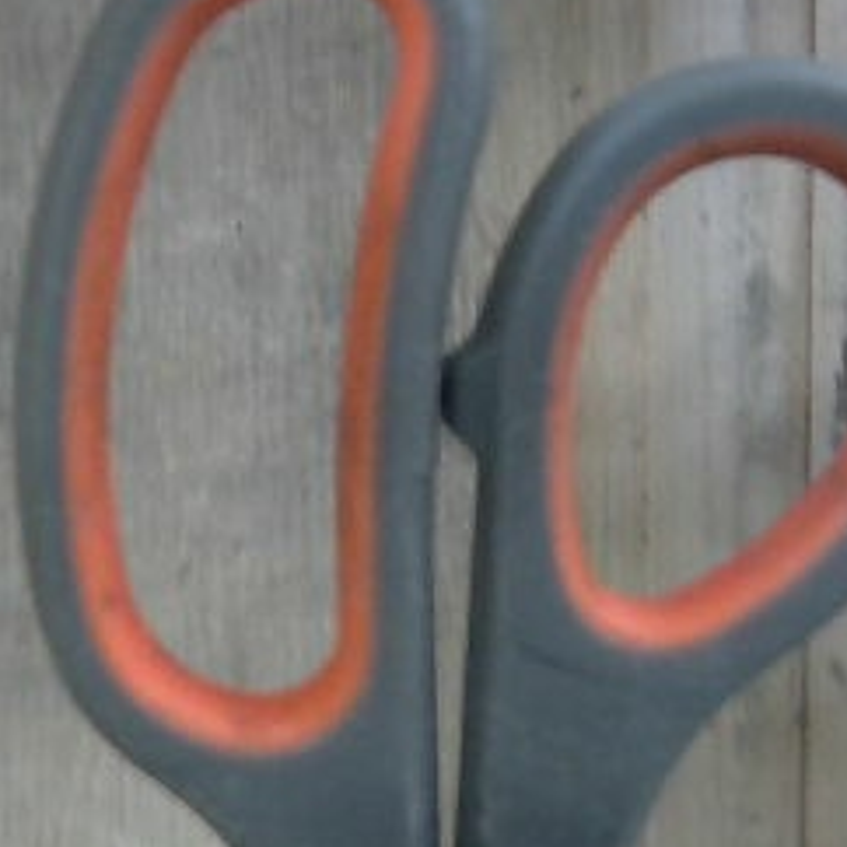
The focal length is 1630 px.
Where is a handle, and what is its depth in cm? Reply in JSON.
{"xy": [313, 775], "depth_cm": 13.8}
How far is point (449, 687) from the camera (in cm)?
19.3
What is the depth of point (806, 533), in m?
0.142
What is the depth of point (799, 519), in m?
0.143
